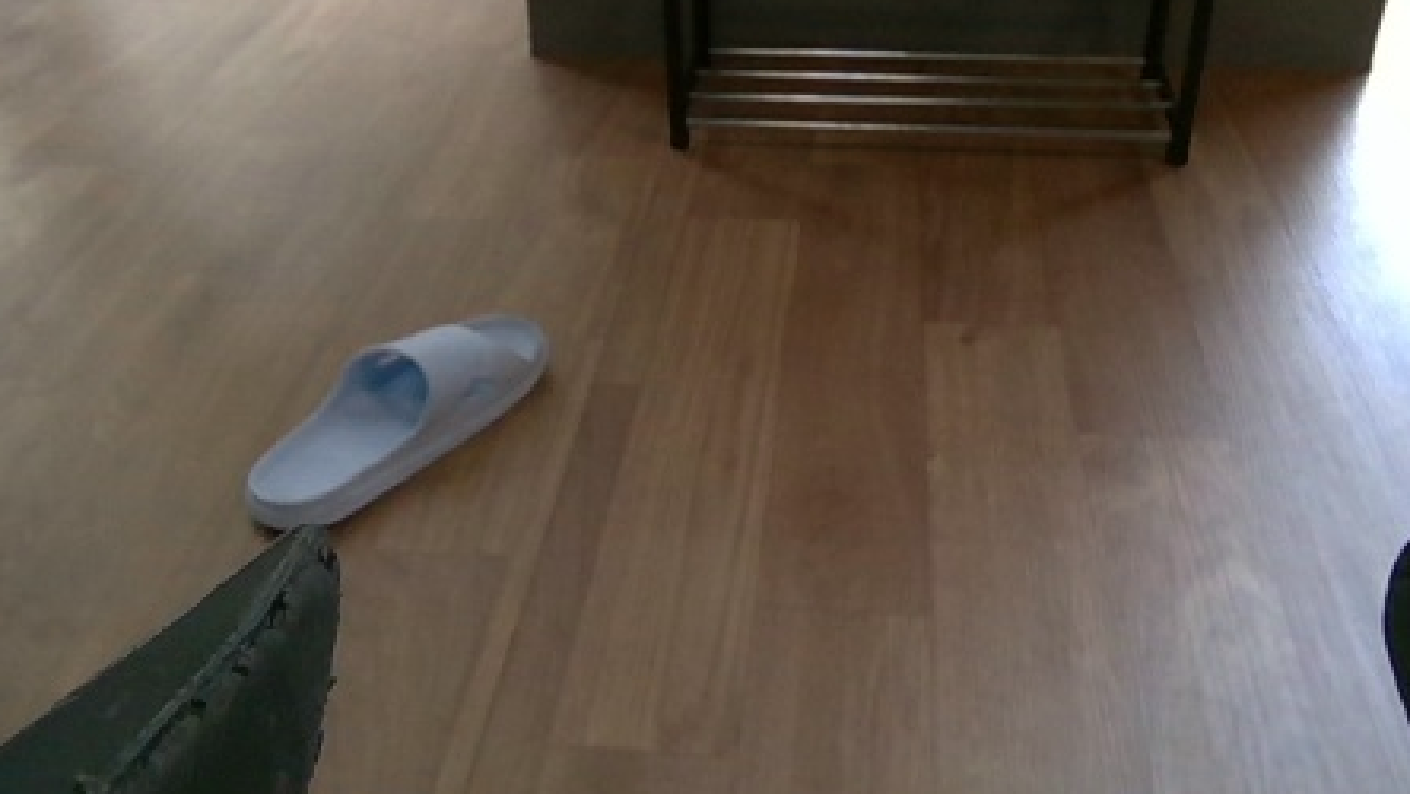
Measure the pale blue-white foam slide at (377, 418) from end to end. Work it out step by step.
Actual span ~ 23.3 cm
Edges: (248, 503), (527, 322)
Span in the image = sqrt((527 - 248)**2 + (503 - 322)**2) = 333 px
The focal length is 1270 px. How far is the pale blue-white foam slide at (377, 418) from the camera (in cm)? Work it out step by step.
Depth = focal length * actual span / span in the image = 1270 * 23.3 / 333 = 88.9 cm
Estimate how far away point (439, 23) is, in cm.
157.0
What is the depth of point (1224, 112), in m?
1.37
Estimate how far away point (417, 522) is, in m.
0.83
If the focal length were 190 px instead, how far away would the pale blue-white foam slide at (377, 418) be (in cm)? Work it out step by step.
Depth = focal length * actual span / span in the image = 190 * 23.3 / 333 = 13.3 cm
